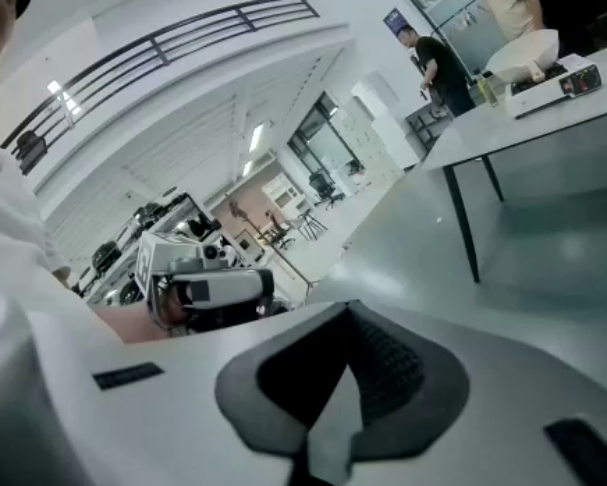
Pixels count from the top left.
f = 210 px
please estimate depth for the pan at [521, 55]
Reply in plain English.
The pan at [521, 55] lies at roughly 28.8 cm from the camera.
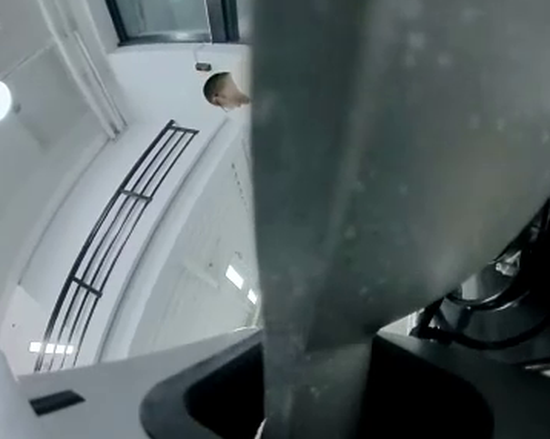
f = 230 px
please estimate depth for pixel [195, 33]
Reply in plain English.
Pixel [195, 33] lies at roughly 231.3 cm from the camera.
